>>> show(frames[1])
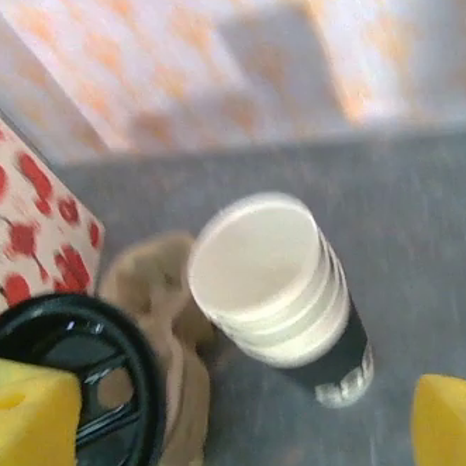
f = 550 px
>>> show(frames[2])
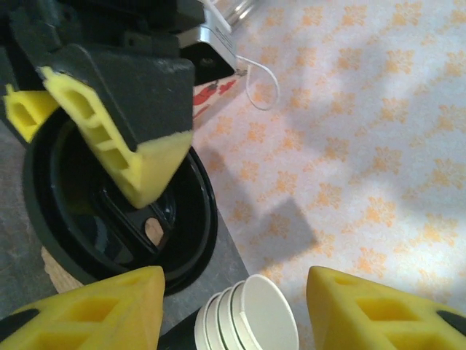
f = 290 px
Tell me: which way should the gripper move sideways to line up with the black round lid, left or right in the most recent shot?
left
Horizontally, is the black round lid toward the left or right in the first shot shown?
left
